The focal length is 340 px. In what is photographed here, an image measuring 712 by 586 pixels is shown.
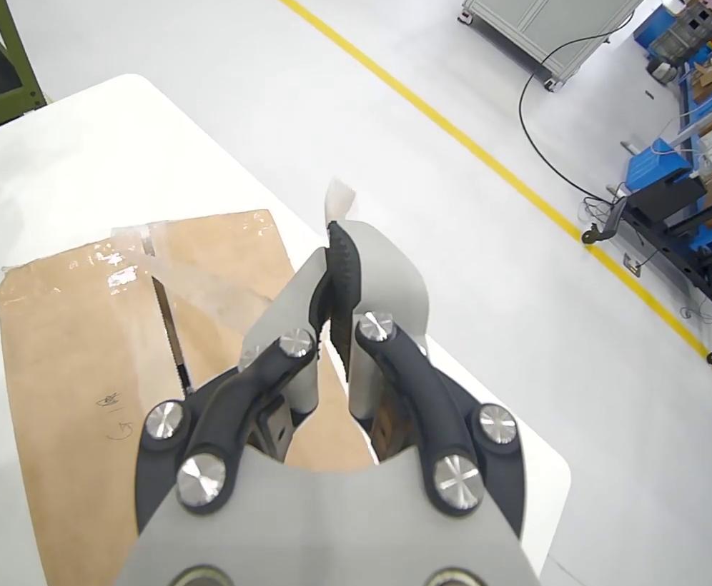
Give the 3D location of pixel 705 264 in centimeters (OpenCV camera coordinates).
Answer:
(206.6, -14.9, 192.6)

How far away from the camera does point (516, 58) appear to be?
2361 millimetres

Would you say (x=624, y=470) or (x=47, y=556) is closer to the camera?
(x=47, y=556)

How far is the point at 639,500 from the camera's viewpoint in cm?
136.3

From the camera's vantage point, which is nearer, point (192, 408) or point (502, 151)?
point (192, 408)

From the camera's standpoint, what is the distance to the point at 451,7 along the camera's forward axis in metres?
2.300

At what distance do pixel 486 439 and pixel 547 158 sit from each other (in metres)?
2.390

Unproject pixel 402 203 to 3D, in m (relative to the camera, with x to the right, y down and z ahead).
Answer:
(0.183, -0.385, 1.422)

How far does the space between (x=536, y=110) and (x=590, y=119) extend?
2.130 feet

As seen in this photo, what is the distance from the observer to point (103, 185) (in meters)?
0.452

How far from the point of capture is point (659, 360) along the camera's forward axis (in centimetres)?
171.6

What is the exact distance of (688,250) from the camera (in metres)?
1.901

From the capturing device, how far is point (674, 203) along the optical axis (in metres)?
1.732

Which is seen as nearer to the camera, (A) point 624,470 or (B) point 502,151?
(A) point 624,470

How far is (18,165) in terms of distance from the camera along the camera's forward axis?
0.417 m

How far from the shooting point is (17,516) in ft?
1.082

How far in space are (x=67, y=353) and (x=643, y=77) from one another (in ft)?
17.229

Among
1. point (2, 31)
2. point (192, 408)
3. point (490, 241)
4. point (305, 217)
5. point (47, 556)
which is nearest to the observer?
point (192, 408)

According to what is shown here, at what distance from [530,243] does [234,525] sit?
5.995 ft

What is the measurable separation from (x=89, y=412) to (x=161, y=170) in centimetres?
38.0

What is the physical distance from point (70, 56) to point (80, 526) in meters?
1.630

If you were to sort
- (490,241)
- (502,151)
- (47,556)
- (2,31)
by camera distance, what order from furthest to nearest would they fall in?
(502,151), (490,241), (2,31), (47,556)

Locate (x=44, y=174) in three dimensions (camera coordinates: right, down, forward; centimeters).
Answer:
(-44.2, -16.3, 42.7)
